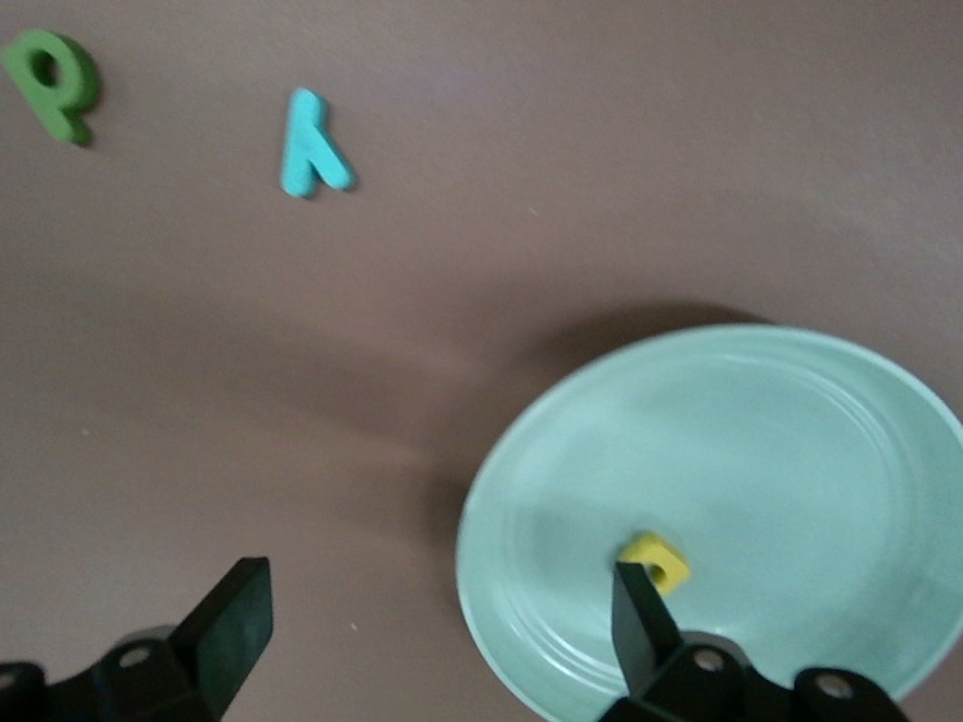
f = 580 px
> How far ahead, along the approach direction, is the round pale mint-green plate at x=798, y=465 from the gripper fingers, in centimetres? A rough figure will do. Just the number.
7
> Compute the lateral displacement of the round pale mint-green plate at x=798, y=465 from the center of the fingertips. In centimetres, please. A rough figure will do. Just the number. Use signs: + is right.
14
